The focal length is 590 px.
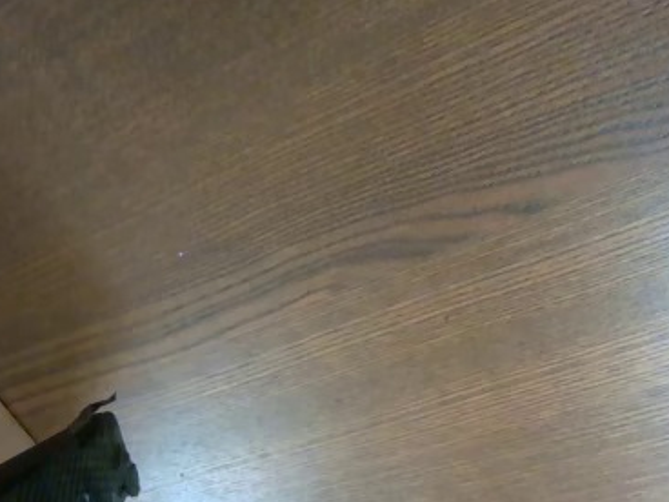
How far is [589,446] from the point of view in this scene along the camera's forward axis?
27.0 cm

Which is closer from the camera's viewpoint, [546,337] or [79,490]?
[79,490]

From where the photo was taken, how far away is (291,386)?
30.2 cm

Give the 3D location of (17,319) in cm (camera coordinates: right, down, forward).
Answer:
(-16.2, 3.5, 33.2)

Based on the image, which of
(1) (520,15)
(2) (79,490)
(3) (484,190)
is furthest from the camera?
(3) (484,190)

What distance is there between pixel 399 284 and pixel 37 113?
17.9 centimetres

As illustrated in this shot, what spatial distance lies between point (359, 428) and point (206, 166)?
0.483 ft

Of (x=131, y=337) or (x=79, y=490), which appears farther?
(x=131, y=337)

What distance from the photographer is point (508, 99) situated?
222 mm

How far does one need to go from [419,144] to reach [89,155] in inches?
5.94

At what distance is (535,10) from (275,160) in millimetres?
122

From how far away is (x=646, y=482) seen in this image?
10.61 inches

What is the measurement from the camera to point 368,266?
266 mm

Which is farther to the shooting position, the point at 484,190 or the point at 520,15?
the point at 484,190

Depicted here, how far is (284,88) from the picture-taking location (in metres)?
0.25

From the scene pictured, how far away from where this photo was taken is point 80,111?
0.28m

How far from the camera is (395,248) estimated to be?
259 millimetres

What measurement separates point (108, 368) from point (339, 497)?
5.47 inches

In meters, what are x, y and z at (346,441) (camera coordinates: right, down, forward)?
(0.007, 0.096, 0.306)

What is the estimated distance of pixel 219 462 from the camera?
33.4cm

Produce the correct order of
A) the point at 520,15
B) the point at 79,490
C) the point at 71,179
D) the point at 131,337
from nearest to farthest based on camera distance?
1. the point at 79,490
2. the point at 520,15
3. the point at 71,179
4. the point at 131,337

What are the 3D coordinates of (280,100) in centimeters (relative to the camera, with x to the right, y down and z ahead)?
(-2.1, -6.2, 24.8)

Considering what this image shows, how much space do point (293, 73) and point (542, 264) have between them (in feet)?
0.43
